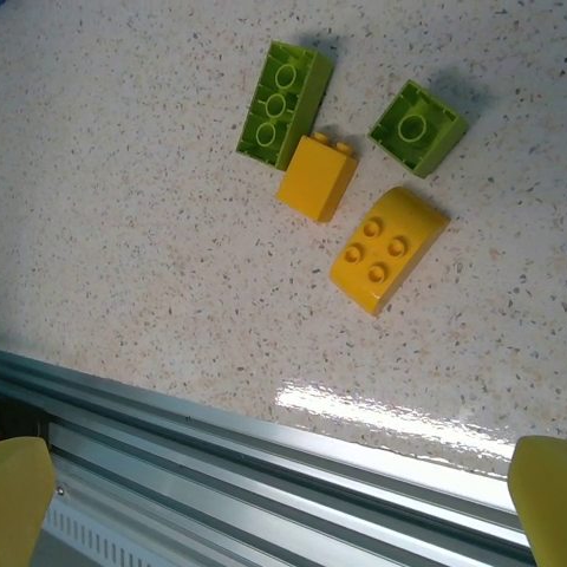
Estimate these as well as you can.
From the wrist camera view, how far is the metal rail at [248, 462] from the fingertips? Answer: approximately 235mm
